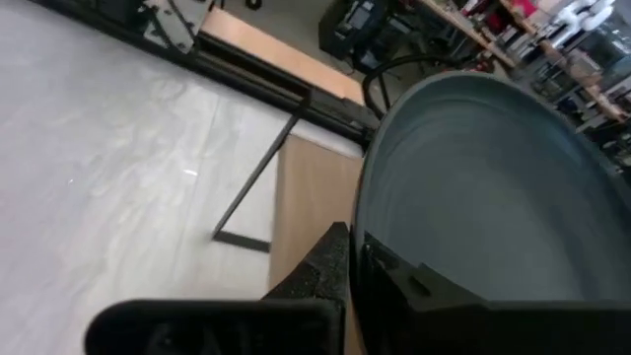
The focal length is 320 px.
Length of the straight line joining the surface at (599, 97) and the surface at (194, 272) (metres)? 5.815 m.
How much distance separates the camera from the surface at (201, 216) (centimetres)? 28.9 cm.
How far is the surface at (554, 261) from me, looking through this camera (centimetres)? 15.8 cm.
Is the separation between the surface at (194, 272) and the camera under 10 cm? No.
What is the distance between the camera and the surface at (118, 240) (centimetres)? 24.3 cm.
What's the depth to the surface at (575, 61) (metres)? 2.634 m.
